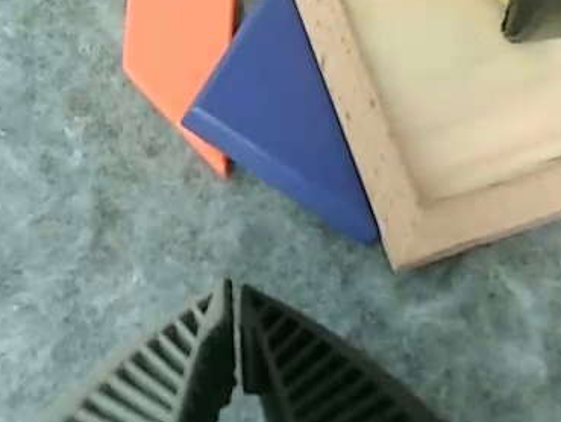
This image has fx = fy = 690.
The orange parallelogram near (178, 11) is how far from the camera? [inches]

about 5.9 in

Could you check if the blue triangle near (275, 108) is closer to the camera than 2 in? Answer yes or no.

no

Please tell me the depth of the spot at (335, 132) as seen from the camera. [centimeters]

about 13.4 cm

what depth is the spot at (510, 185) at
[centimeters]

about 13.1 cm

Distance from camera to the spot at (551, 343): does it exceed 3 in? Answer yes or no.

yes

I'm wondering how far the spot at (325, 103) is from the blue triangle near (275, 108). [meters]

about 0.010 m

